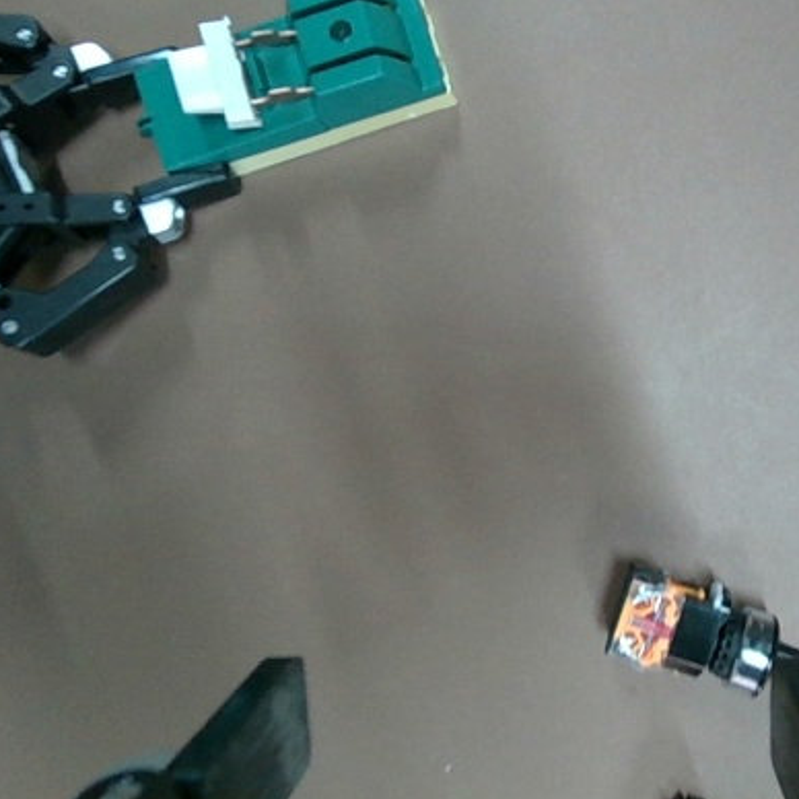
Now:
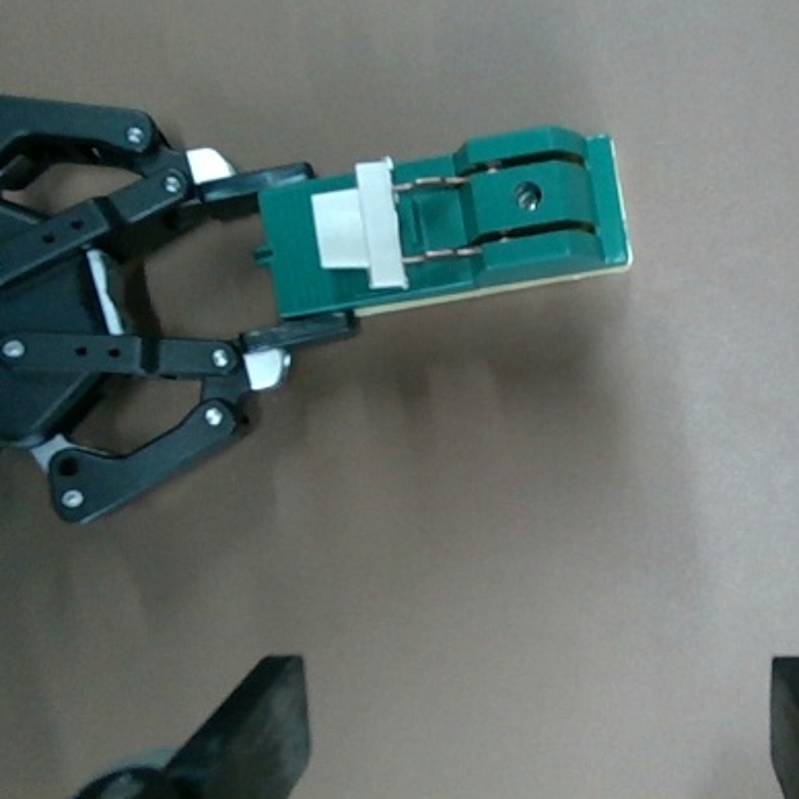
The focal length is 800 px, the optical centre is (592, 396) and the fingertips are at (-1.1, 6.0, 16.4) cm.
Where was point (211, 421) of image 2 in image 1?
[117, 257]
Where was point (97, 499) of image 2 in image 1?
[31, 325]
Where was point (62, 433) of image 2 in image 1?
out of view
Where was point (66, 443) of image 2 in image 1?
[0, 287]
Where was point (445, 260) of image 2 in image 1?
[289, 102]
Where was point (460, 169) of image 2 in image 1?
[290, 24]
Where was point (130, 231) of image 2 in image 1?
[33, 115]
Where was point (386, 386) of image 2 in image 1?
[270, 232]
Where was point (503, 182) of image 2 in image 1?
[320, 23]
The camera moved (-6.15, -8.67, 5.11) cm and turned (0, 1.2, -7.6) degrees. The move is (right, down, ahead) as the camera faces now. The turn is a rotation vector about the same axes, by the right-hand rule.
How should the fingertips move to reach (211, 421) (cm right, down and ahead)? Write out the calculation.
In image 1: (117, 257)
Lens distortion: small
With the camera's turn undone = (117, 257) rotated by (0, -1.2, 7.6) degrees = (117, 192)
Shift in y = 192 − 421 = -229 px
Pixels from centre = 192 − 396 = -204 px
Depth = (focal length × move down − pixels from centre × move ahead) ÷ shift = (800 × (-8.67) − (-204) × 5.11) ÷ (-229) = (-6936 − (-1042.44)) ÷ (-229) = -5893.56 ÷ (-229) = 25.7 cm
Right of the camera = (x − centre x) × depth ÷ focal length = (211 − 592) × 25.7 ÷ 800 = -12.2 cm
Down from the camera = (y − centre y) × depth ÷ focal length = (421 − 396) × 25.7 ÷ 800 = 0.8 cm
Offset = (right, down, depth) − fingertips = (-12.2, 0.8, 25.7) − (-1.1, 6.0, 16.4) = (-11.1, -5.2, 9.3) cm
Between the fingers? no
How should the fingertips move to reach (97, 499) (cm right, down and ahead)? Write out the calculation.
In image 1: (31, 325)
Lens distortion: small
With the camera's turn undone = (31, 325) rotated by (0, -1.2, 7.6) degrees = (20, 248)
Shift in y = 248 − 499 = -251 px
Pixels from centre = 248 − 396 = -148 px
Depth = (focal length × move down − pixels from centre × move ahead) ÷ shift = (800 × (-8.67) − (-148) × 5.11) ÷ (-251) = (-6936 − (-756.28)) ÷ (-251) = -6179.72 ÷ (-251) = 24.6 cm
Right of the camera ≈ -15.4 cm
Down from the camera ≈ 3.2 cm
Offset = (right, down, depth) − fingertips = (-15.4, 3.2, 24.6) − (-1.1, 6.0, 16.4) = (-14.3, -2.8, 8.2) cm
Between the fingers? no
